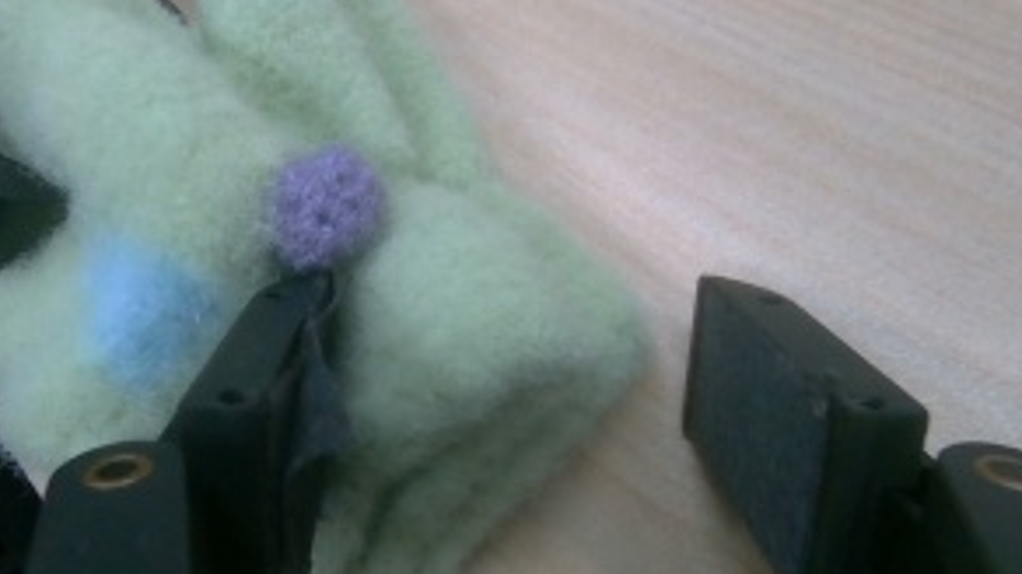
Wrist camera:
I'm curious how wide the purple pom-pom is. -> 14 mm
Quick check: how far is the plush at [250, 134] from the purple pom-pom at [327, 187]? -> 12 mm
How far into the scene is the plush at [250, 134], counting from the camera? -> 95 mm
